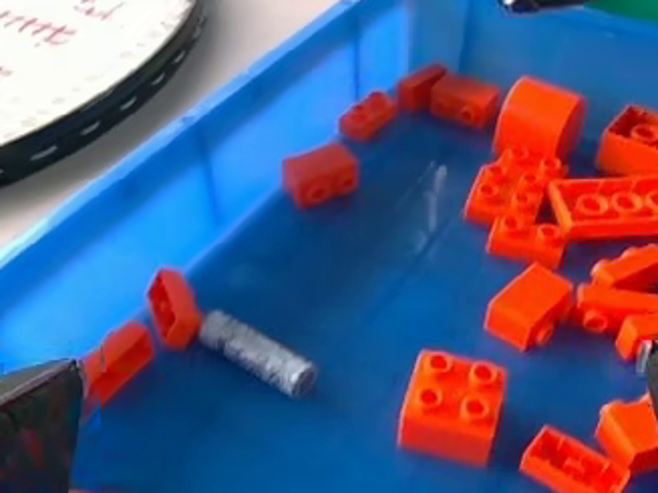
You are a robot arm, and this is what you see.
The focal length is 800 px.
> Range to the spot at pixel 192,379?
Approximately 27.5cm.
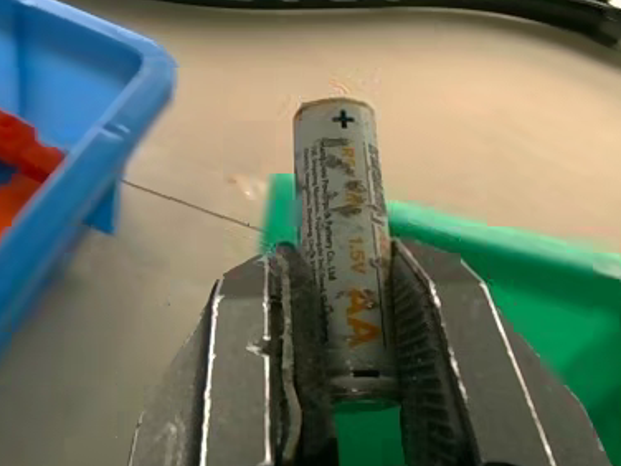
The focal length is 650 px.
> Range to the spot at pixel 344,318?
Approximately 9.2cm.
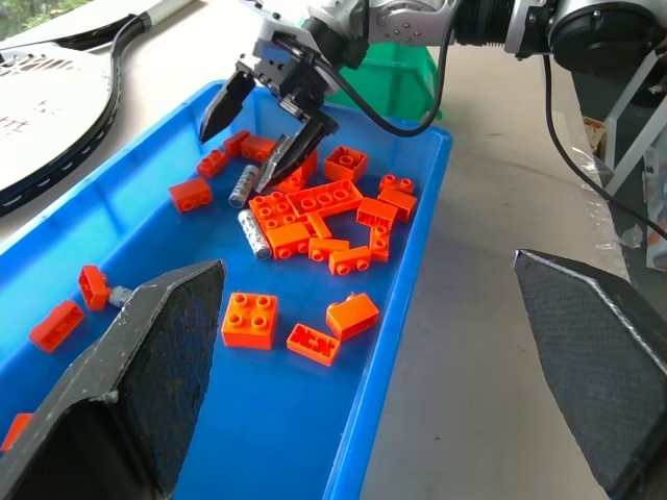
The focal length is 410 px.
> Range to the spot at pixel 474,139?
Approximately 44.1cm.
